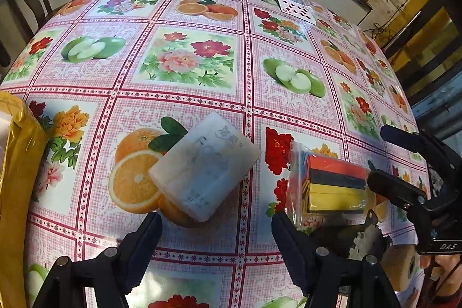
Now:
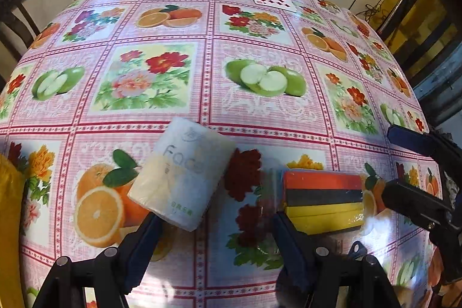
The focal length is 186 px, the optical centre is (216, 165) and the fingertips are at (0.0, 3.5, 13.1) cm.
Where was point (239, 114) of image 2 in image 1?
[276, 103]
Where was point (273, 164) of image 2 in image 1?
[301, 148]
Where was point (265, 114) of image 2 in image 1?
[295, 107]
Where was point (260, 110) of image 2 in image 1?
[292, 103]
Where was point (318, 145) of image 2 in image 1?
[334, 139]
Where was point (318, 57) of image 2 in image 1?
[334, 68]
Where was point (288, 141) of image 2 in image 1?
[312, 132]
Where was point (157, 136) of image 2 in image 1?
[207, 111]
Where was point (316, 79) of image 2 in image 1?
[332, 85]
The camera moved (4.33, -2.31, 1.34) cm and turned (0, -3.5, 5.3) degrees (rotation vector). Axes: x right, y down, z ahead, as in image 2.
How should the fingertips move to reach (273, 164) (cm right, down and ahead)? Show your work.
Match in image 1: (301, 148)
Lens distortion: too large to triangulate
Depth ~ 14.2 cm
Right of the camera ~ 4.5 cm
Down from the camera ~ -0.1 cm
Offset = (right, down, depth) - fingertips = (4.5, -0.1, 14.2) - (0.0, 3.5, 13.1) = (4.5, -3.6, 1.1) cm
Would closing now pinch that exact spot? no
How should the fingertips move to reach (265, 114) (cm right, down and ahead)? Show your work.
Match in image 1: (295, 107)
Lens distortion: too large to triangulate
Depth ~ 15.3 cm
Right of the camera ~ 4.2 cm
Down from the camera ~ -4.4 cm
Offset = (right, down, depth) - fingertips = (4.2, -4.4, 15.3) - (0.0, 3.5, 13.1) = (4.2, -7.9, 2.2) cm
Would closing now pinch that exact spot? no
